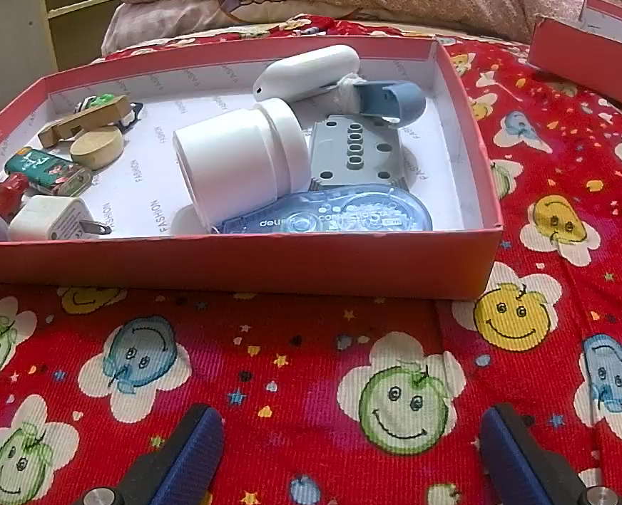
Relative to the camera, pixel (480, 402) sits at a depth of 114 mm.
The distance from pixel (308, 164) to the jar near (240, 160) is 24 mm.
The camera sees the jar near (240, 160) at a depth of 144 mm.
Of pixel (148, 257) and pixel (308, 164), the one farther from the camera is pixel (308, 164).
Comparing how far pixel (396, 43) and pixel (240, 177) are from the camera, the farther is pixel (396, 43).
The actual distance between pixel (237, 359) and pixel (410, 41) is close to 208 mm.
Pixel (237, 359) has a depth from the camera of 132 mm.
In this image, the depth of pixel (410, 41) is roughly 237 mm.
